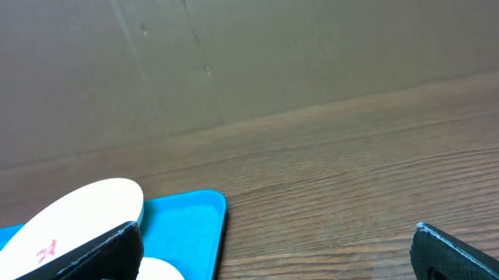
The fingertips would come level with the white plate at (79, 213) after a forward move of 10.1 inches.
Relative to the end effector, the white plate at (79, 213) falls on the left.
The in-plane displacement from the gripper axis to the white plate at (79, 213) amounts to 11.6 inches to the left and 8.3 inches down.
